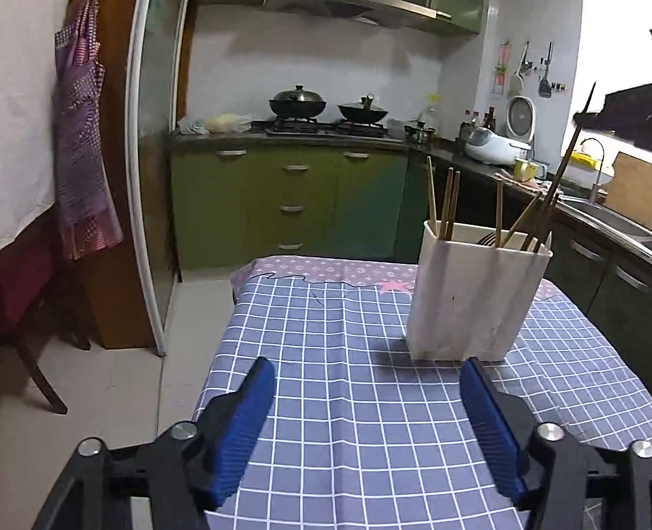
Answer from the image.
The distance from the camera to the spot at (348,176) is 1.8 m.
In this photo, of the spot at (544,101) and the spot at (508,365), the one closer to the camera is the spot at (508,365).
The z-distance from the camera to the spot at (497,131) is 1.8 m.
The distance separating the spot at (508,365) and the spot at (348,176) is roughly 1.5 m.
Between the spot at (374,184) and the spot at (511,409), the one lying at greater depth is the spot at (374,184).
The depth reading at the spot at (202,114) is 1.7 m.
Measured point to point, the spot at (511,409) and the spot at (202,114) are 2.0 m apart.
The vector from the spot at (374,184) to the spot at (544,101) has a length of 1.1 m.
